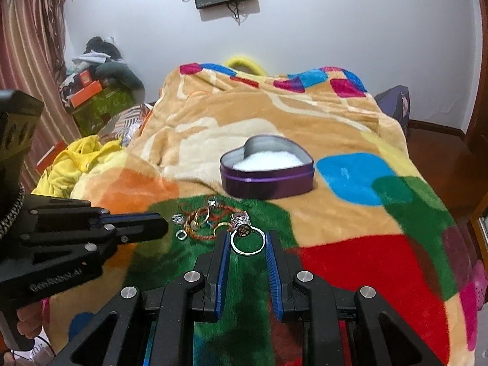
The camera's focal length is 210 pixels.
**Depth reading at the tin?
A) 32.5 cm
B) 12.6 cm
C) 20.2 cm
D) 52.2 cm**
C

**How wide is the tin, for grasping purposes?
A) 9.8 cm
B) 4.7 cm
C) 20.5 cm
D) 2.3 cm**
A

